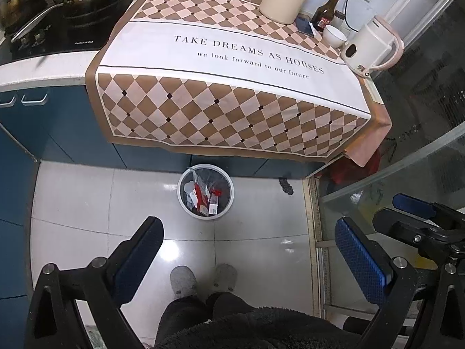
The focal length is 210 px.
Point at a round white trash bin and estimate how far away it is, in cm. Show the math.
Location: (183, 202)
Edges: (205, 163), (205, 220)
Size in the image = 220 − 163 = 57 px
Physical size ≈ 25.8 cm
Distance from the camera = focal length × physical size / size in the image = 210 × 25.8 / 57 = 95.1 cm
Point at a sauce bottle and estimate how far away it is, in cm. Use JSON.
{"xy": [328, 11], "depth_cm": 71.9}
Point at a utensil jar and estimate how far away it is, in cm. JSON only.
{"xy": [285, 1], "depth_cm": 62.8}
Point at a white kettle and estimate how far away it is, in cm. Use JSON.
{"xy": [372, 47], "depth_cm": 61.4}
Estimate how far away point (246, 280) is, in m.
1.031
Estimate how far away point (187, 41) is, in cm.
51.3
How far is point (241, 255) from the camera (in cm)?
108.4
